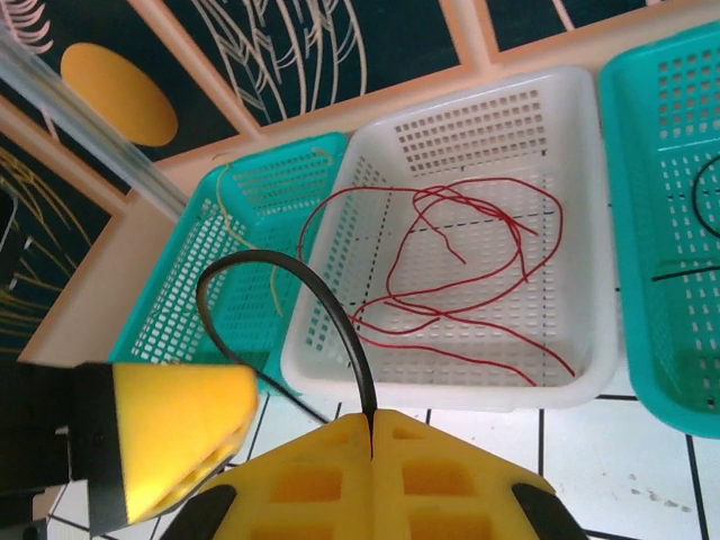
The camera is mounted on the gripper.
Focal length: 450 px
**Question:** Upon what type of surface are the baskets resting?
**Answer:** A white tiled surface

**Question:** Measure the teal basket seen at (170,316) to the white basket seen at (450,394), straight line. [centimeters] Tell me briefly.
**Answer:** ~42.1cm

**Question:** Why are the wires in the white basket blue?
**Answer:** The wires in the white basket are red, not blue.

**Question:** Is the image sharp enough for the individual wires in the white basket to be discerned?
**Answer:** Yes, the image is somewhat soft and grainy, but the individual wires can be discerned.

